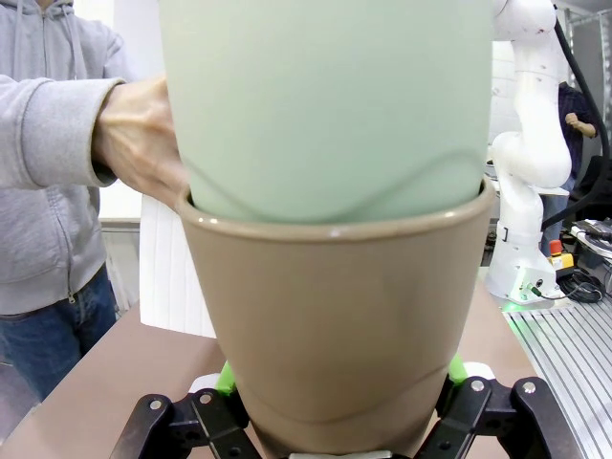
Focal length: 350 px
Between pixel (472, 186) and pixel (72, 32), which is at greater depth?
Pixel (72, 32).
What's the depth to pixel (212, 284)?
Roughly 7.4 cm.
I want to know how far pixel (287, 298) is from the camera.
Roughly 6.6 cm.
If I'm looking through this camera, how far away is pixel (106, 205)?
Roughly 123.7 cm.
What's the range from the camera to pixel (593, 336)?
Roughly 56.6 cm.
If I'm looking through this camera, how far away is pixel (518, 332)?
Roughly 63.8 cm.
If I drew a straight line from pixel (106, 205) to pixel (287, 298), how long would it be?
Roughly 143.1 cm.
how far is pixel (212, 284) from pixel (72, 32) in real life
Roughly 57.0 cm.
